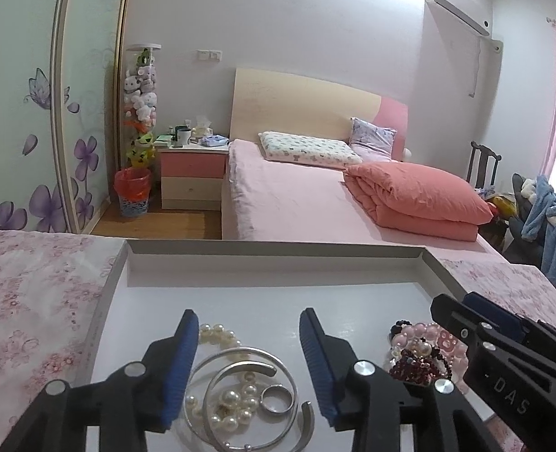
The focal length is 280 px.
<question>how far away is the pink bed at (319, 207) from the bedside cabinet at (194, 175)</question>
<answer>Approx. 96 centimeters</answer>
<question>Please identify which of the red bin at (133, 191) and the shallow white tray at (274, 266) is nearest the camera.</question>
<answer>The shallow white tray</answer>
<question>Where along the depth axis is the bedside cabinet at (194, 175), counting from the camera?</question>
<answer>Approx. 178 centimeters</answer>
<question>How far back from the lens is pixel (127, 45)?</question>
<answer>Approx. 152 centimeters</answer>
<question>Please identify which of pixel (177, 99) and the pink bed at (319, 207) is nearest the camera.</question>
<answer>The pink bed at (319, 207)</answer>
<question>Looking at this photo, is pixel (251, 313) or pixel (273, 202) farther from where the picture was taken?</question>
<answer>Pixel (273, 202)</answer>
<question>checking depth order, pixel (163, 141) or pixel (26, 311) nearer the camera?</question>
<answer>Pixel (26, 311)</answer>
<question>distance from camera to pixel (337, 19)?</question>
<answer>Approx. 172 centimeters</answer>
